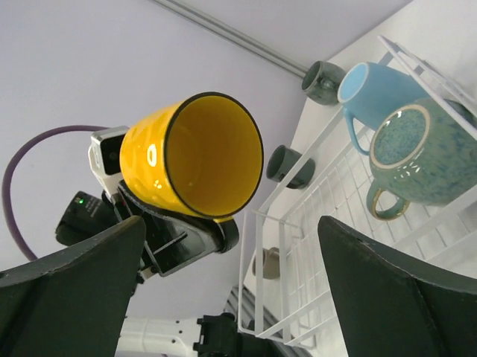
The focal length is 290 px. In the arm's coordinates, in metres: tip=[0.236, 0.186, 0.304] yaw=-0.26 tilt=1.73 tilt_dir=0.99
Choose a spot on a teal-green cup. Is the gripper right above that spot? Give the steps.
Teal-green cup: pixel (422, 155)
Spot straight below the gripper: right of the picture
Offset right in the picture ≈ 0.063 m (measured parallel to the ground, though from here the point appears left of the landing spot)
Offset up in the picture ≈ 0.116 m
Picture right, in the arm's axes = (cos(yaw), sin(yaw)) = (cos(-0.26), sin(-0.26)) = (0.966, -0.257)
Picture up, in the arm's axes = (-sin(yaw), cos(yaw)) = (0.257, 0.966)
Move = offset right × picture right + offset up × picture up = 0.063 × (0.966, -0.257) + 0.116 × (0.257, 0.966) = (0.091, 0.096) m
New position = tip + move = (0.236, 0.186) + (0.091, 0.096) = (0.327, 0.282) m
Distance to move = √(0.091² + 0.096²) = 0.132 m
Lined up (within 0.02 m)? 0.132 ≥ 0.02, so no
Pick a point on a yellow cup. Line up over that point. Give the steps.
Yellow cup: pixel (191, 158)
Spot straight below the gripper: right of the picture
Offset right in the picture ≈ -0.035 m
Offset up in the picture ≈ 0.117 m
Picture right, in the arm's axes = (cos(yaw), sin(yaw)) = (cos(-0.26), sin(-0.26)) = (0.966, -0.257)
Picture up, in the arm's axes = (-sin(yaw), cos(yaw)) = (0.257, 0.966)
Move = offset right × picture right + offset up × picture up = -0.035 × (0.966, -0.257) + 0.117 × (0.257, 0.966) = (-0.004, 0.122) m
New position = tip + move = (0.236, 0.186) + (-0.004, 0.122) = (0.232, 0.308) m
Distance to move = √((-0.004)² + 0.122²) = 0.122 m
Lined up before moving (within 0.02 m)? 0.122 ≥ 0.02, so no
